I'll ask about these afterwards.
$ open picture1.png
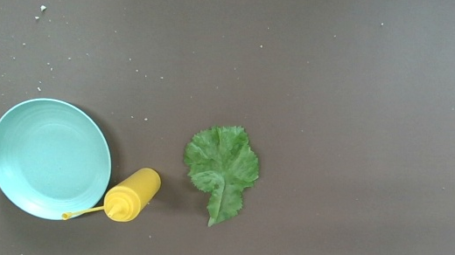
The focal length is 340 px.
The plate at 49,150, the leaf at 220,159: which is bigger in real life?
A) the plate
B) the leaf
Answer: A
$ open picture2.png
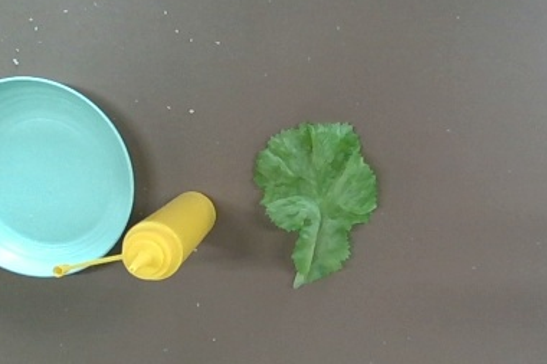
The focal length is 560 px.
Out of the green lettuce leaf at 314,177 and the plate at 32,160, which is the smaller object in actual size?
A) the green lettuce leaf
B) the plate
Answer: A
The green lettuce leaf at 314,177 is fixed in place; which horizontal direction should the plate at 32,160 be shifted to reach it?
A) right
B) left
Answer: A
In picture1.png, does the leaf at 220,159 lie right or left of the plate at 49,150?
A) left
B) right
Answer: B
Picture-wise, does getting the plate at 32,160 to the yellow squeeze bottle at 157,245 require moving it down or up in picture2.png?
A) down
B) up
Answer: A
